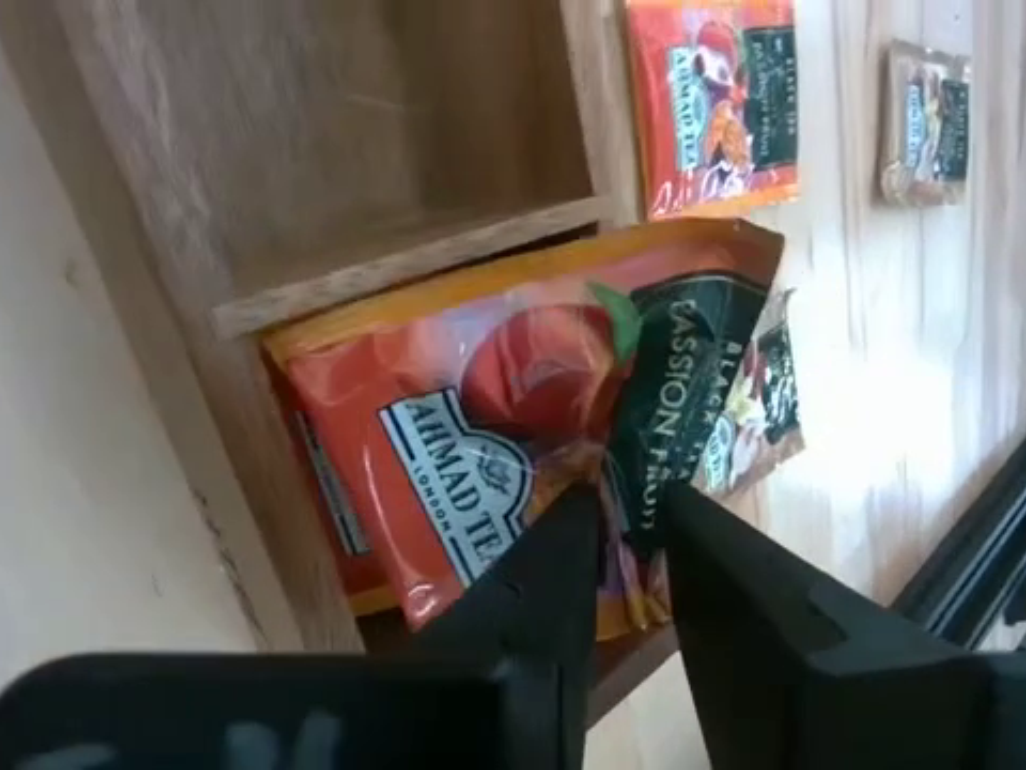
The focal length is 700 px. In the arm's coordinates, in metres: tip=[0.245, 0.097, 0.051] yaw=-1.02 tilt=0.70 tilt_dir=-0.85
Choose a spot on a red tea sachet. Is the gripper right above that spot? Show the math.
Red tea sachet: pixel (456, 448)
Where the gripper would land: (630, 504)
Gap right in the image ≈ -0.025 m
Gap up in the image ≈ 0.013 m
Image right, in the arm's axes = (cos(yaw), sin(yaw)) = (cos(-1.02), sin(-1.02)) = (0.523, -0.852)
Image up, in the arm's axes = (-sin(yaw), cos(yaw)) = (0.852, 0.523)
Move = gap right × image right + gap up × image up = -0.025 × (0.523, -0.852) + 0.013 × (0.852, 0.523) = (-0.002, 0.028) m
Target = tip + move = (0.245, 0.097) + (-0.002, 0.028) = (0.243, 0.125) m
Distance to move = √((-0.002)² + 0.028²) = 0.028 m
Lined up (within 0.02 m)? 0.028 ≥ 0.02, so no
